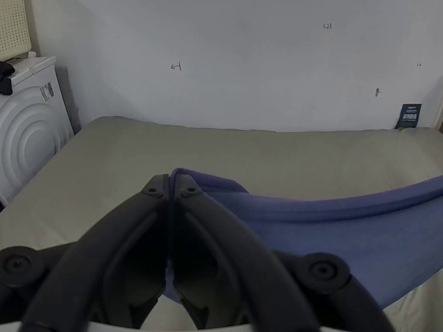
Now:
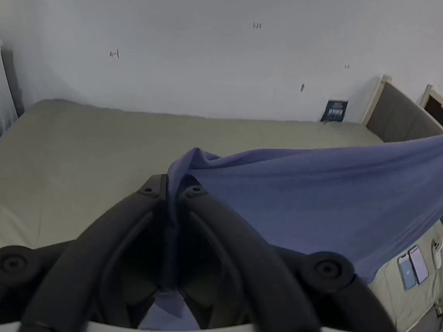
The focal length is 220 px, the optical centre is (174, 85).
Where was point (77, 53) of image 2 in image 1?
[135, 67]
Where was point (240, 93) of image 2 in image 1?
[314, 102]
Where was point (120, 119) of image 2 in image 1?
[184, 137]
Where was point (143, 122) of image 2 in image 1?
[211, 139]
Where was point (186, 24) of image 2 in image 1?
[252, 29]
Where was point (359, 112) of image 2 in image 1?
[432, 114]
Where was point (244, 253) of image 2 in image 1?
on the gripper
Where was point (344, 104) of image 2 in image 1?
[417, 107]
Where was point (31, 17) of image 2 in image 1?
[84, 32]
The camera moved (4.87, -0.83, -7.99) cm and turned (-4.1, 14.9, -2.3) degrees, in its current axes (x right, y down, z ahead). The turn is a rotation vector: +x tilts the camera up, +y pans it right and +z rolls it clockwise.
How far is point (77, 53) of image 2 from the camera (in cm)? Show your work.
Match in image 1: (135, 67)
Lens distortion: too large to triangulate
Depth by eye ≈ 99.8 cm
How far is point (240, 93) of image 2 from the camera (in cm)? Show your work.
Match in image 1: (314, 102)
Lens distortion: too large to triangulate
Depth by eye ≈ 105.8 cm
